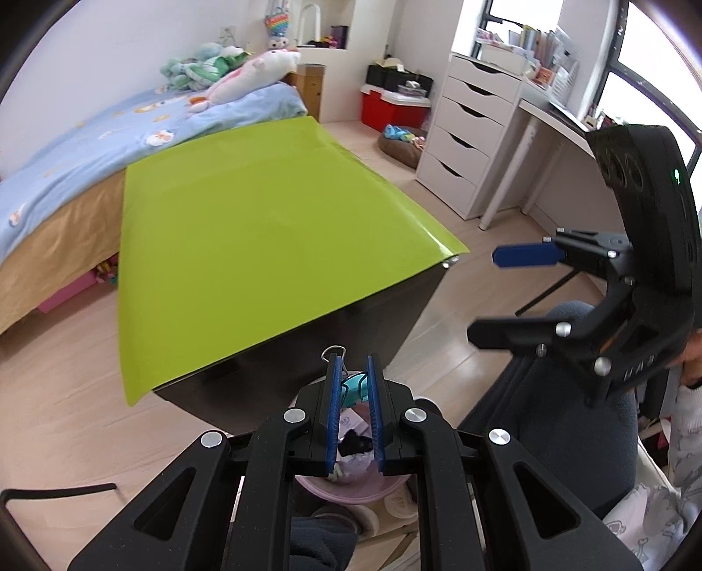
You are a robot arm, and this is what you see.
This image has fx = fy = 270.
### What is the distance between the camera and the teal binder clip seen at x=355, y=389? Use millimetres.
130 mm

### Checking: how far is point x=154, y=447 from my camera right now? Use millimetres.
430 mm

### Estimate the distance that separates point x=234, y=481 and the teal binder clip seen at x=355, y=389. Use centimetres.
7.8 cm

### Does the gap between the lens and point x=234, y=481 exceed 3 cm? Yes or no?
Yes

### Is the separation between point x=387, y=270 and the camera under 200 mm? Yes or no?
No

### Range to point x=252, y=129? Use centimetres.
53.0 cm

